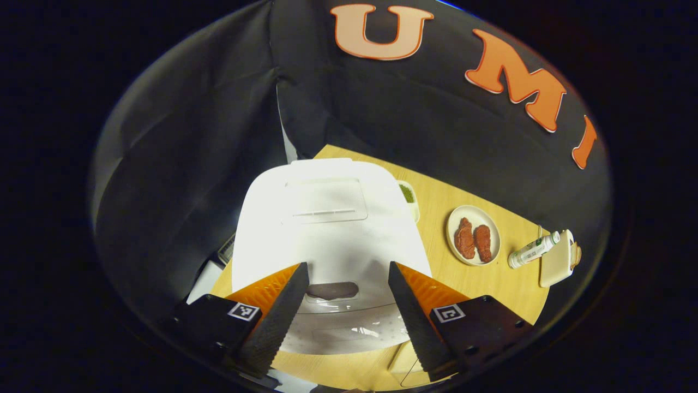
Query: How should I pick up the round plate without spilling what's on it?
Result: Hold it by the rim and keep it level so the two reddish-brown pieces don't slide off.
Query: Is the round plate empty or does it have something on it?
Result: It has two reddish-brown pieces of what looks like food on it.
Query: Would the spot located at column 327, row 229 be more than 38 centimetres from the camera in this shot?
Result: No.
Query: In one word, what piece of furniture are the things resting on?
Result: Table
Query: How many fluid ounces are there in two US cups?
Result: Two US cups hold 16 US fluid ounces.
